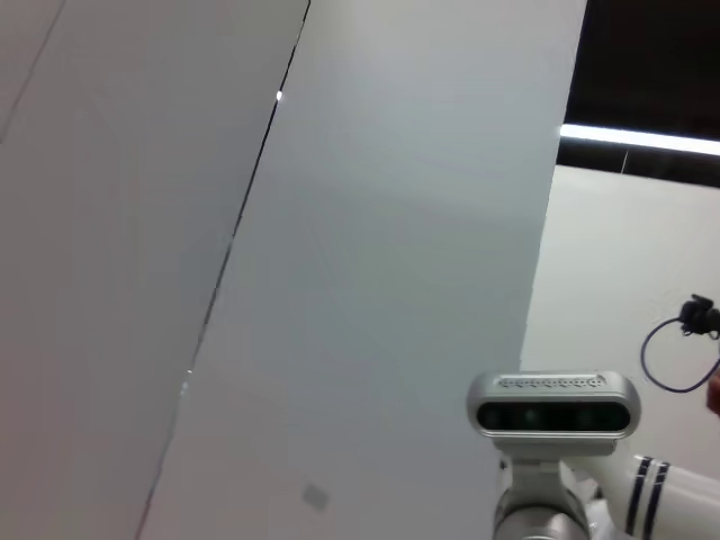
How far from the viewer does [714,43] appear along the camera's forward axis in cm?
298.4

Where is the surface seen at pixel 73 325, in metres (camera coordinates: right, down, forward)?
(-0.258, 0.049, 0.639)

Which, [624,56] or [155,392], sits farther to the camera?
[624,56]

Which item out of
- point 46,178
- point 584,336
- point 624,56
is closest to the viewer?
point 46,178

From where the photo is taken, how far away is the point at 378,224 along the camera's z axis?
2.902ft

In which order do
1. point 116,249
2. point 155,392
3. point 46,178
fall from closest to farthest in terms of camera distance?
point 46,178 < point 116,249 < point 155,392

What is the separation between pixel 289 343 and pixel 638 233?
6.744 ft

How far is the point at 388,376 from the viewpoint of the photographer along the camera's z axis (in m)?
0.82

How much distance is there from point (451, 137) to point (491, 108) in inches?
2.61

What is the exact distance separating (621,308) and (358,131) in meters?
1.83

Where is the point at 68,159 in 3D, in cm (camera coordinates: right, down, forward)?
(-24.5, -9.8, 59.4)

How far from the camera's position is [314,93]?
0.96 meters

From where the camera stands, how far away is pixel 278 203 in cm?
91.2

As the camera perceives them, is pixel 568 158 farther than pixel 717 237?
Yes

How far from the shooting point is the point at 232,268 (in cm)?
89.1

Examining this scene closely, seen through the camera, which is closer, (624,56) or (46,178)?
(46,178)

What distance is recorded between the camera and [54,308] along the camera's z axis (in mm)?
611

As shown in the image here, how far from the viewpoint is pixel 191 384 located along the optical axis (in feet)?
2.79

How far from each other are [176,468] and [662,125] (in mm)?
3326

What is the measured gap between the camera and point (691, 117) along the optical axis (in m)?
3.36

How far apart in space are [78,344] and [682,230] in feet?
7.85

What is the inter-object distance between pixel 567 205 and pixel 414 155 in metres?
1.88

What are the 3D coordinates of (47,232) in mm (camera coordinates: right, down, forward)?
(-258, -34, 586)
